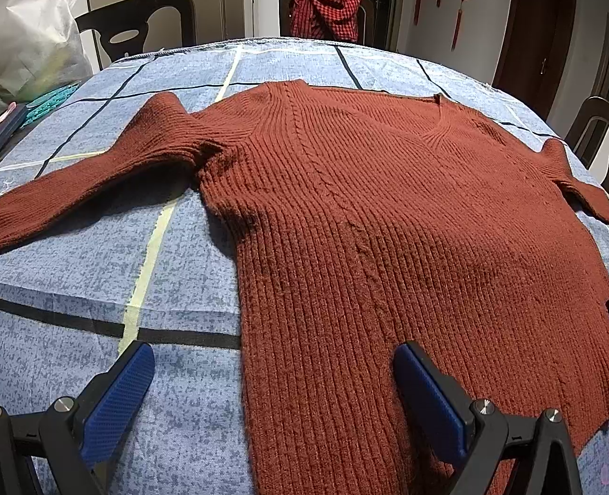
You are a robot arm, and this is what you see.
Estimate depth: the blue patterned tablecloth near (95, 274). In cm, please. Approximately 12.1 centimetres.
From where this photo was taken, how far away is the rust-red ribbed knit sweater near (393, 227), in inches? The rust-red ribbed knit sweater near (393, 227) sits about 5.5 inches away.
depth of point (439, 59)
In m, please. The depth is 2.202 metres.
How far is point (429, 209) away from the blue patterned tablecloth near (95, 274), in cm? Looks like 18.8 centimetres.
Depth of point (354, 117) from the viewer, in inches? The depth is 9.8 inches.
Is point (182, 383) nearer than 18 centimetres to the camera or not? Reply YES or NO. YES
